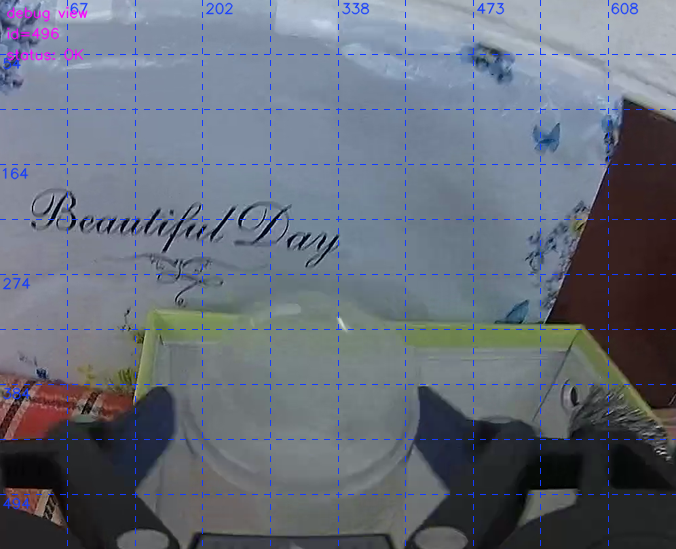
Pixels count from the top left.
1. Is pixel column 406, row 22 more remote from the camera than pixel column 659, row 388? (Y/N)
N.
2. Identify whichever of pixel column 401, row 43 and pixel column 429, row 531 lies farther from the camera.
Pixel column 401, row 43.
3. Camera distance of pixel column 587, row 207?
11.1 inches.
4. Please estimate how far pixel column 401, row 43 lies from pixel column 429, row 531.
8.5 inches.
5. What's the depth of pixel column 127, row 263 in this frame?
10.5 inches.
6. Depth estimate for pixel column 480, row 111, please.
9.6 inches.
